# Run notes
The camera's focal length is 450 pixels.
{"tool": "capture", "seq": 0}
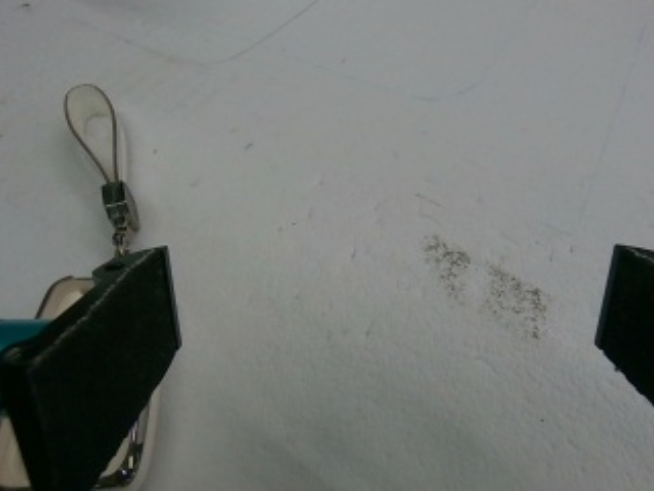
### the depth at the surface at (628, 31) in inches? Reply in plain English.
The estimated depth of the surface at (628, 31) from the camera is 10.8 inches.

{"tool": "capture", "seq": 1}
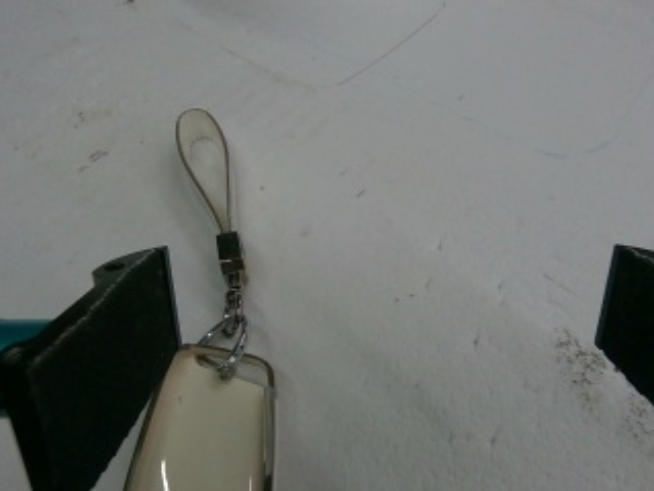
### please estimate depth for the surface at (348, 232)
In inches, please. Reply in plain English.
In camera coordinates, the surface at (348, 232) has a depth of 7.3 inches.

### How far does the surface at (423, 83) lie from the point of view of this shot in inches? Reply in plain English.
The range from the camera to the surface at (423, 83) is 9.6 inches.

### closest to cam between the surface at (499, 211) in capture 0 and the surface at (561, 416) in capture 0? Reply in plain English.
Measured from the camera, the closer of the surface at (499, 211) in capture 0 and the surface at (561, 416) in capture 0 is the surface at (561, 416) in capture 0.

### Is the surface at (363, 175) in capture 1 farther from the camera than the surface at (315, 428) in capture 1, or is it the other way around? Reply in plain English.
Of the surface at (363, 175) in capture 1 and the surface at (315, 428) in capture 1, the camera is farther from the surface at (363, 175) in capture 1.

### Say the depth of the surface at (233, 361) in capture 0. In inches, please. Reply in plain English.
Looking through the camera, the surface at (233, 361) in capture 0 is about 5.8 inches away.

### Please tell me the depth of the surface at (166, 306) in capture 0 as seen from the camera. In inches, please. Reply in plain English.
The depth of the surface at (166, 306) in capture 0 is 3.6 inches.

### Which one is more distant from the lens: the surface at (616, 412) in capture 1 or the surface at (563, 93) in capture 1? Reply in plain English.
Between the surface at (616, 412) in capture 1 and the surface at (563, 93) in capture 1, the more distant from the lens is the surface at (563, 93) in capture 1.

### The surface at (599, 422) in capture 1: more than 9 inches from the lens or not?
No

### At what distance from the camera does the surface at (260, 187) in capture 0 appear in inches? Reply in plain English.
The surface at (260, 187) in capture 0 is at a depth of 7.7 inches.

